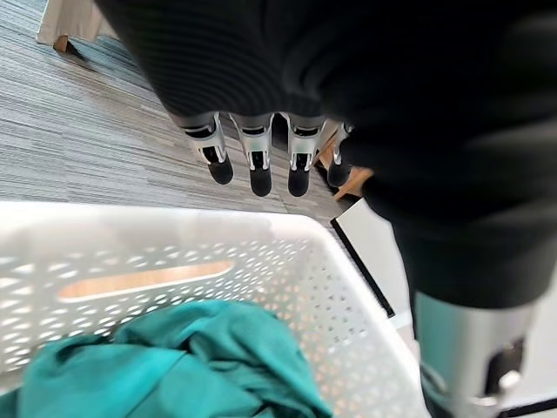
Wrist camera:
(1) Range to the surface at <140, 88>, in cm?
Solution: around 92.1 centimetres
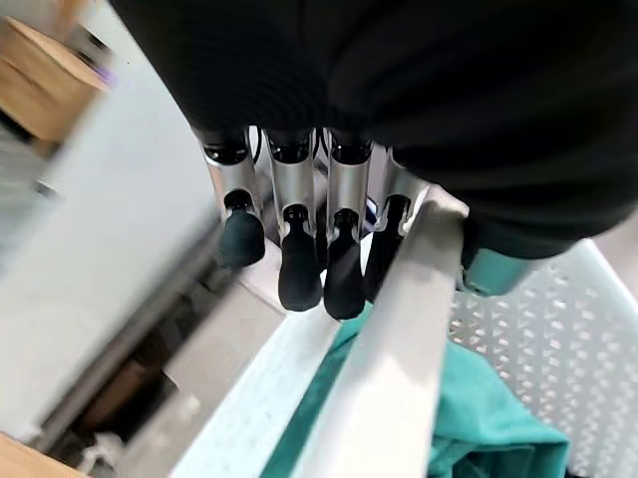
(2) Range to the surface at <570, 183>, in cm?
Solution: around 5.6 centimetres
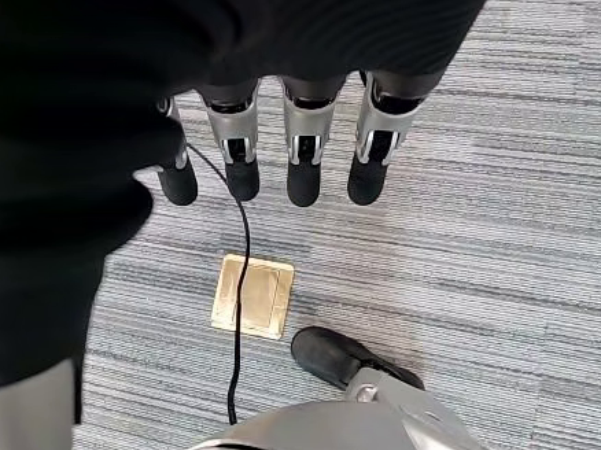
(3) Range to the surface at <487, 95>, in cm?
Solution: around 70.9 centimetres
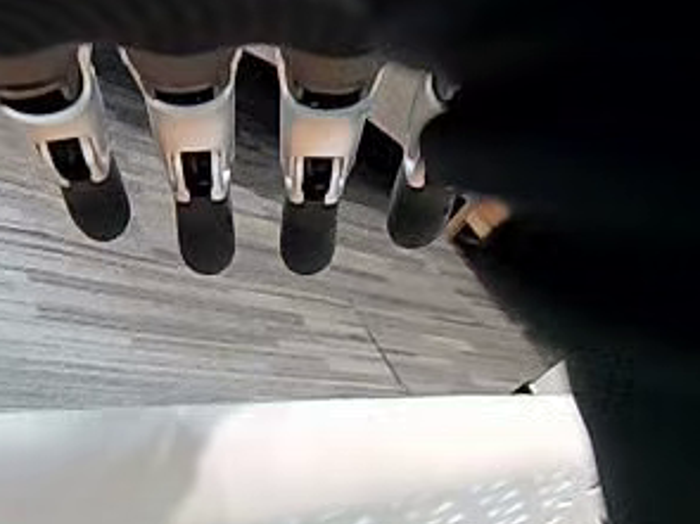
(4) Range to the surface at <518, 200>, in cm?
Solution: around 6.5 centimetres
